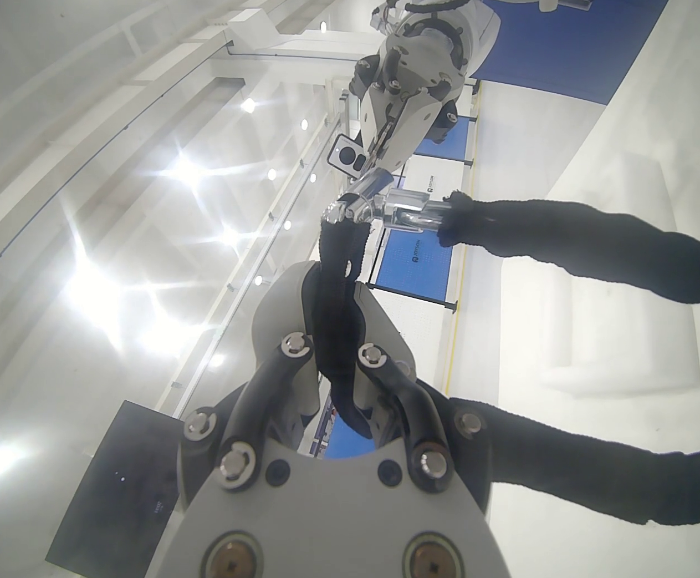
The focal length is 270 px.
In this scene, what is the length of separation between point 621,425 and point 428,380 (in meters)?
3.078

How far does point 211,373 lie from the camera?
3.857m

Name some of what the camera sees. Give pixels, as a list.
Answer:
- lock (405, 211)

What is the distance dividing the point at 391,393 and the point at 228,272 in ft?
14.880

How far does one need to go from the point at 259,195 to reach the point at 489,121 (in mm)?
3728

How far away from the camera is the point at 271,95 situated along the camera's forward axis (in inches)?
176.68

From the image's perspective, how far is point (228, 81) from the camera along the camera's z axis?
4.410 m

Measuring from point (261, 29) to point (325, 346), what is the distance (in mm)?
6247

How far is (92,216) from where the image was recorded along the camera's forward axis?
339.6 centimetres

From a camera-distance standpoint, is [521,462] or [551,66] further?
[551,66]

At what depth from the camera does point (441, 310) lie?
11.269ft

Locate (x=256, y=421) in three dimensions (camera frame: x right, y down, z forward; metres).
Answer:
(-0.025, 0.035, 0.069)

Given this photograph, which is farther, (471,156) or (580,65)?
(471,156)

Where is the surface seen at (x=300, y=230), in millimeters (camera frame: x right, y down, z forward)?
(-969, -1137, 5128)

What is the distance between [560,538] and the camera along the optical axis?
0.273m

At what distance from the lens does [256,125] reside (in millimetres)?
4371

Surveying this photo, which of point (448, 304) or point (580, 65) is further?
point (448, 304)

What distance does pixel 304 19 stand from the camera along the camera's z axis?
4381 millimetres
